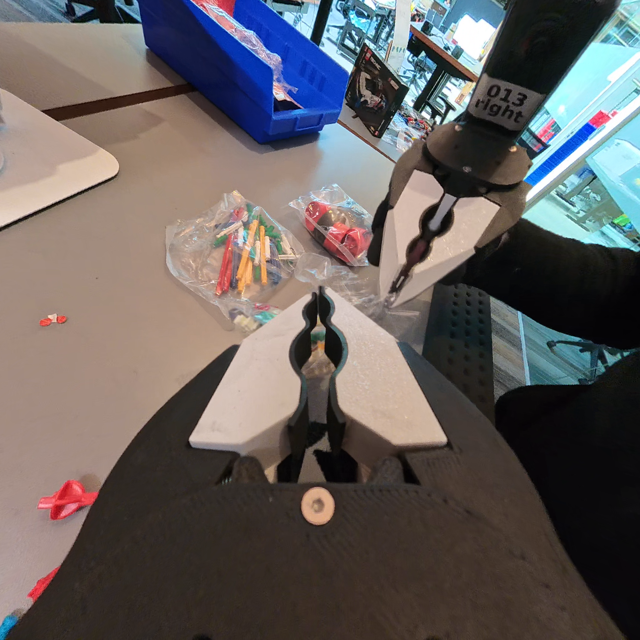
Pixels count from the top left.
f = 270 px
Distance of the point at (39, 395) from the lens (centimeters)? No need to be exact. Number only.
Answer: 18
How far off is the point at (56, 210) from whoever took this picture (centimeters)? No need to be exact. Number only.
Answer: 25
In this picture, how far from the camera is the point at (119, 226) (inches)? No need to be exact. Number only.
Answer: 10
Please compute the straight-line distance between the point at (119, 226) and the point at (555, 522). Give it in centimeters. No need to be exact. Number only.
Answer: 45
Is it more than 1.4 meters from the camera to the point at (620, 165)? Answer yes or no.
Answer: Yes
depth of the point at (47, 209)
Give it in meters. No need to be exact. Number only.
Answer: 0.24
